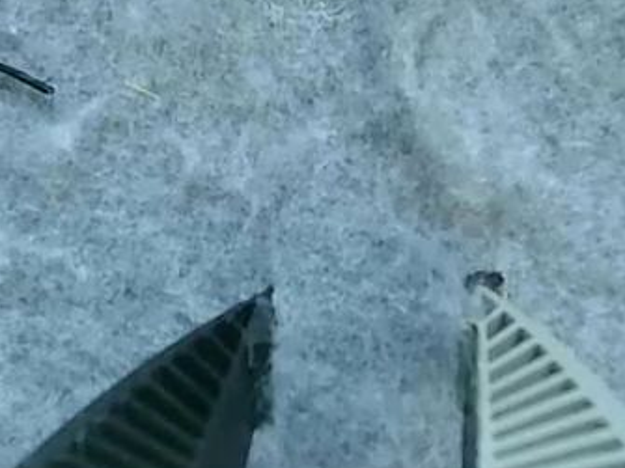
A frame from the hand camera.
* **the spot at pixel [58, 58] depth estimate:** 16 centimeters
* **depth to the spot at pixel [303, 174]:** 16 centimeters
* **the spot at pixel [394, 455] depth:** 15 centimeters
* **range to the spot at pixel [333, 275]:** 15 centimeters
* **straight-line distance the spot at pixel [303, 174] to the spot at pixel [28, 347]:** 6 centimeters
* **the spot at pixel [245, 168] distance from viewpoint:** 16 centimeters
